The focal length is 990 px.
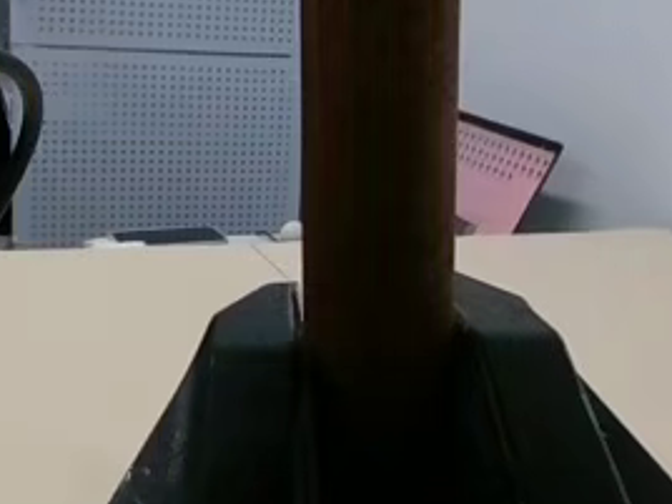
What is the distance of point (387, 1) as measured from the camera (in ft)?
0.23

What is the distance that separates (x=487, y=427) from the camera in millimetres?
70

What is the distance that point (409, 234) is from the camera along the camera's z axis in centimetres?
7.5

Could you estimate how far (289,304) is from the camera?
0.274ft

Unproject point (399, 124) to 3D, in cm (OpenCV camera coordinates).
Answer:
(0.5, -0.9, 7.3)

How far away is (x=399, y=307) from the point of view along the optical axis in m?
0.08

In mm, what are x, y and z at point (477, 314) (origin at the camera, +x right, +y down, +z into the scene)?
(11, 5, 80)

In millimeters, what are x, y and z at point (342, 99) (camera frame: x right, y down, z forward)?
(0, -11, 73)

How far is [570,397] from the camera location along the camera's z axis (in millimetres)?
71

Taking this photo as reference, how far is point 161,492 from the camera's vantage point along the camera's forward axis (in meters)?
0.07

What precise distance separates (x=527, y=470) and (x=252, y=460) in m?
0.02

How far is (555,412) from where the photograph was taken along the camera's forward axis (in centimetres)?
7.0

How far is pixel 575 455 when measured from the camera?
67mm
